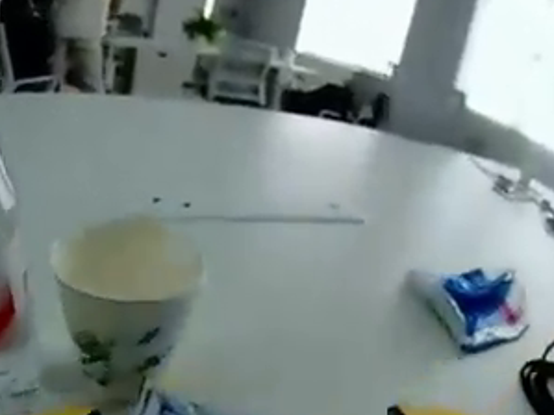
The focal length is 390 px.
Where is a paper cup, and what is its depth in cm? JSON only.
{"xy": [130, 273], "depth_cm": 18.2}
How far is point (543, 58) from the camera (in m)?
1.662
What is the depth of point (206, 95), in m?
3.065
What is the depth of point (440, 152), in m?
1.137
